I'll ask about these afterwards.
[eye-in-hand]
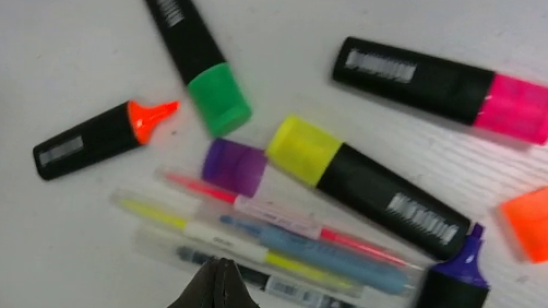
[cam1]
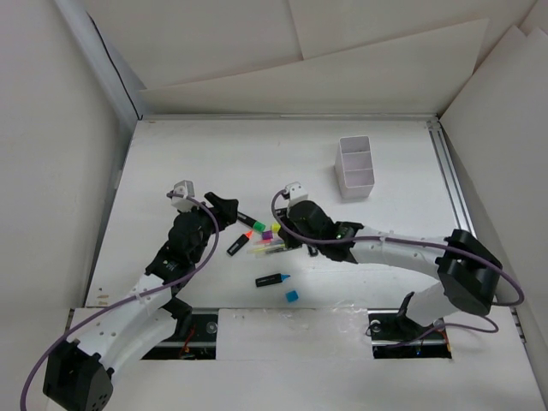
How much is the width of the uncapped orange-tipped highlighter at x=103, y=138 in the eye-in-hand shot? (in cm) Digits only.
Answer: 2.6
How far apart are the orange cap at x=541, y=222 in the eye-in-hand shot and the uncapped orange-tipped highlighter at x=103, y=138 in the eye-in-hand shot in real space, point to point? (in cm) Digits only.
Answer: 22.8
